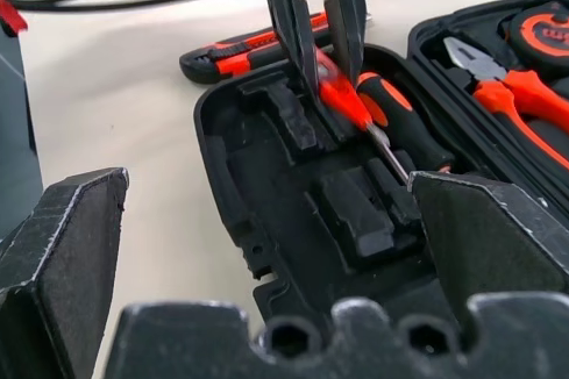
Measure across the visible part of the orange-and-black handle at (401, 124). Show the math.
Physical size ≈ 2.1 cm
Edge pixels: (387, 137), (416, 113)
Size in pixels = √((416 − 387)² + (137 − 113)²) = 38 px
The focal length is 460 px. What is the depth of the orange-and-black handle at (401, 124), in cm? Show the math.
Distance = focal length × physical size / size in pixels = 460 × 2.1 / 38 = 25.4 cm
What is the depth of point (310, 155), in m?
0.269
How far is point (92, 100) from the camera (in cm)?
33.9
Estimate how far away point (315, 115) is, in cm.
28.4
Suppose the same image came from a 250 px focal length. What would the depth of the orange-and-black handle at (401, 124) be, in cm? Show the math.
Distance = focal length × physical size / size in pixels = 250 × 2.1 / 38 = 13.8 cm
